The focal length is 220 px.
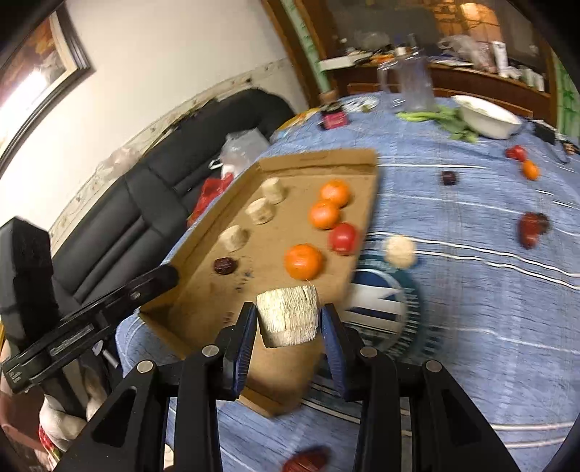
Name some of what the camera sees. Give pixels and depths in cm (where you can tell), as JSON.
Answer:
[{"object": "white bowl", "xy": [488, 116]}, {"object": "cardboard tray", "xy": [363, 160], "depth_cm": 27.0}, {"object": "dark fruit", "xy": [450, 178], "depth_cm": 21.2}, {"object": "red fruit", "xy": [343, 238], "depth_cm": 19.4}, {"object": "glass jug", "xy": [413, 84]}, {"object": "dark date", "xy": [225, 266], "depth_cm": 23.9}]

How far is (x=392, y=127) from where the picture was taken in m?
0.356

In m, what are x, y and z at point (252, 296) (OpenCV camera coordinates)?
(-0.034, 0.046, 0.216)

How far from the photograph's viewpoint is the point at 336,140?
361 millimetres

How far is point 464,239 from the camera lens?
168mm

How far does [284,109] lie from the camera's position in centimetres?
118.3

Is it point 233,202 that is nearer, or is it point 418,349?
point 418,349

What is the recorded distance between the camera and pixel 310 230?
248 millimetres

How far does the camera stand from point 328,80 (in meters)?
1.024

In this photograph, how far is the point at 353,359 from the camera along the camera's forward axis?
0.075 metres

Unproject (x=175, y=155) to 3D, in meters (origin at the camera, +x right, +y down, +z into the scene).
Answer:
(-0.554, -0.472, 0.944)

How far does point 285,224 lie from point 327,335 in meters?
0.187

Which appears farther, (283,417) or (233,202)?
(233,202)

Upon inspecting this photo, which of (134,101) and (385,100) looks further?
(134,101)

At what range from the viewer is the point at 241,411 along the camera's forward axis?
144 mm

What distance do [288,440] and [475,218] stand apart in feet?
0.898

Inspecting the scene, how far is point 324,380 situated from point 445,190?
0.249 metres

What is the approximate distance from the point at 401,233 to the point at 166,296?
27.9 centimetres
